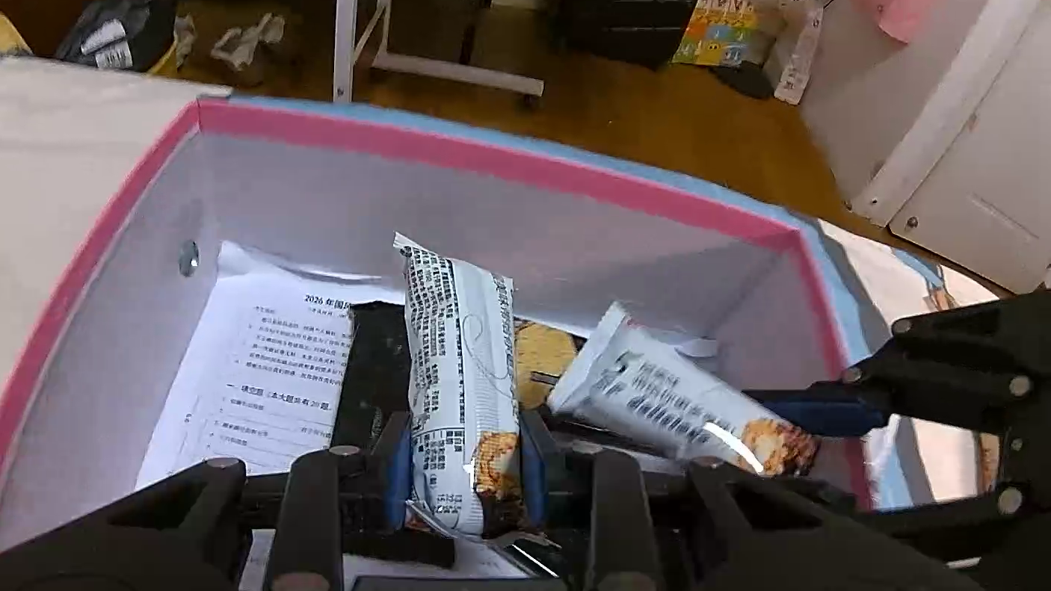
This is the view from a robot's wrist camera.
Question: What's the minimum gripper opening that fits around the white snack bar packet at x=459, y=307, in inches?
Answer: around 1.1 in

